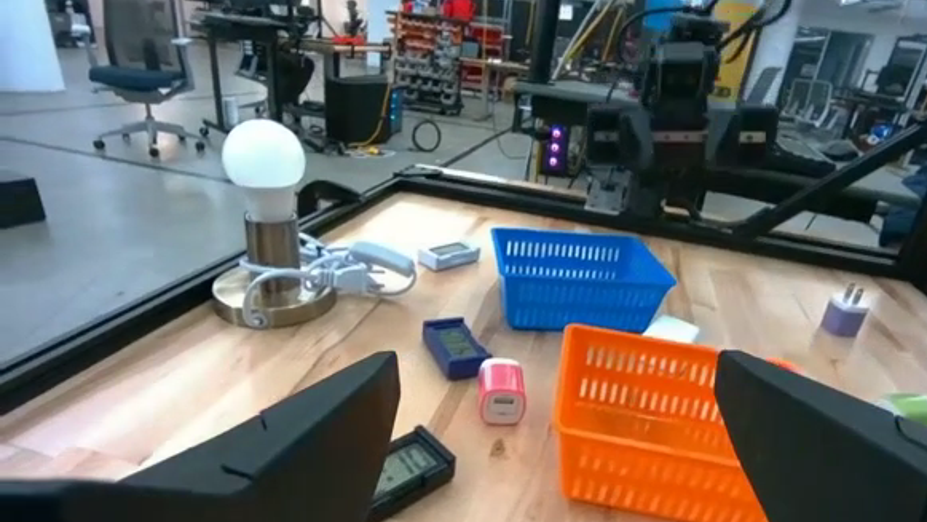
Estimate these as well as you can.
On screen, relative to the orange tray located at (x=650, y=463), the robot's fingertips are higher.
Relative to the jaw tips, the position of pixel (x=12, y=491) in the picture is lower.
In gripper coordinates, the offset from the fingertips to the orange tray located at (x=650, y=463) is 5.6 centimeters to the right, 11.7 centimeters down and 11.2 centimeters forward.
